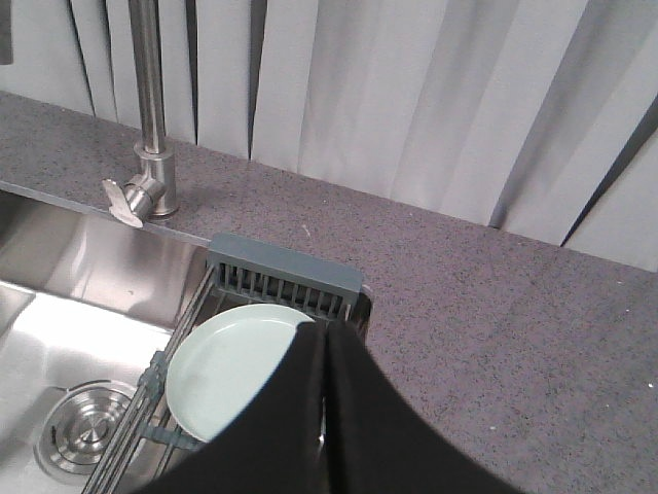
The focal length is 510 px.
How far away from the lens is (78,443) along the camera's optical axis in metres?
0.639

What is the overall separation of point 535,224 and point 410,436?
0.696m

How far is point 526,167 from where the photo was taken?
2.187 ft

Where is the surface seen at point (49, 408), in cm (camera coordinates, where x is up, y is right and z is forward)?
(-22.1, -35.5, 66.0)

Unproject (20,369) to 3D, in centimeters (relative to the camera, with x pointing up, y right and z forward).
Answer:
(-17.9, -40.9, 68.6)

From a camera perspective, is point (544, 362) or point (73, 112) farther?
point (73, 112)

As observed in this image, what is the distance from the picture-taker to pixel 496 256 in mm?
691

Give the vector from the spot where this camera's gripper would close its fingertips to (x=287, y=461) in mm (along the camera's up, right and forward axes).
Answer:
(2, -5, -56)

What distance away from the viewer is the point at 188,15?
62.5cm

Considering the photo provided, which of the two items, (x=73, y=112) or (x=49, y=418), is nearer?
(x=49, y=418)

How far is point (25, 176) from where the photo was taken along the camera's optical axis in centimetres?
64.8

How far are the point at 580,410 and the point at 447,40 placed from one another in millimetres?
427

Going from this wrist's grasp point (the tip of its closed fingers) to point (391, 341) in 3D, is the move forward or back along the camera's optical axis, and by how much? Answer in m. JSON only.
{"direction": "forward", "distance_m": 0.446}

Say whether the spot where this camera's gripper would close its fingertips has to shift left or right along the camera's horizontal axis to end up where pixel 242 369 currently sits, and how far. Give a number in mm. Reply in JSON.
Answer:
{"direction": "left", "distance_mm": 97}

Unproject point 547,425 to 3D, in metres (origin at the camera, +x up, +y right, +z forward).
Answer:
(-0.193, 0.222, 0.524)

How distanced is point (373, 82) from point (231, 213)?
243 mm

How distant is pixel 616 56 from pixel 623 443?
15.71 inches

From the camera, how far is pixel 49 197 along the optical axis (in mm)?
634

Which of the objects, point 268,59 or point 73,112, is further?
point 73,112

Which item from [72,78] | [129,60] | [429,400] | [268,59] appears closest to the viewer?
[429,400]

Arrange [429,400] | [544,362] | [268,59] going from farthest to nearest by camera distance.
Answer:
[268,59], [544,362], [429,400]

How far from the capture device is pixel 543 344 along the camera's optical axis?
0.599 m

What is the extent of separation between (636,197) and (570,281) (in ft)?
0.434

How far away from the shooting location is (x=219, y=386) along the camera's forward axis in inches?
22.08

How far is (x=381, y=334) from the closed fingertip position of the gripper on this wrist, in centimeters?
46.2

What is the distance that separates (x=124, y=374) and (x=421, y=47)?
0.566 m

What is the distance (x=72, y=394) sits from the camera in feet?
2.212
